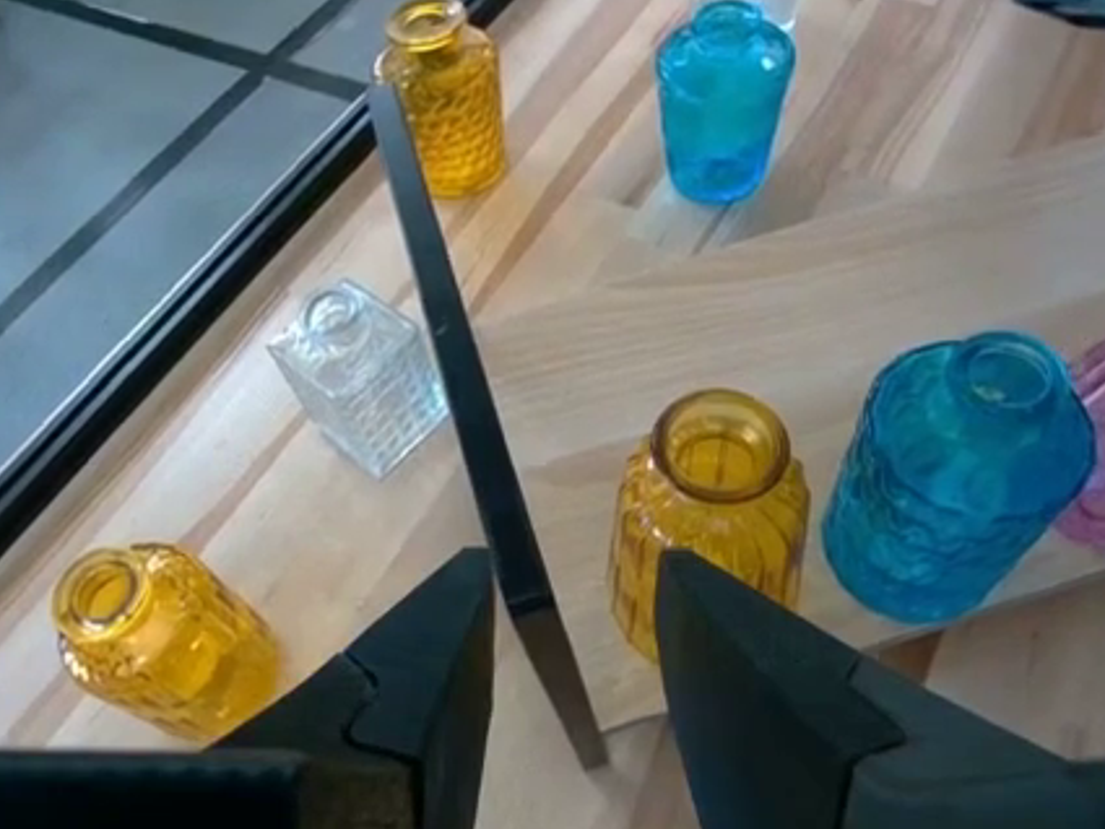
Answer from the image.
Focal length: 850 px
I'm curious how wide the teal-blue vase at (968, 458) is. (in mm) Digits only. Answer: 63
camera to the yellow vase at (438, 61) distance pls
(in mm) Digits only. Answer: 448
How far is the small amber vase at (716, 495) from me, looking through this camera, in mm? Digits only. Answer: 217
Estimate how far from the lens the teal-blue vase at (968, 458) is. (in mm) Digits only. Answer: 231
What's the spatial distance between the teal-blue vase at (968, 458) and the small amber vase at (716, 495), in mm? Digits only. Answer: 75
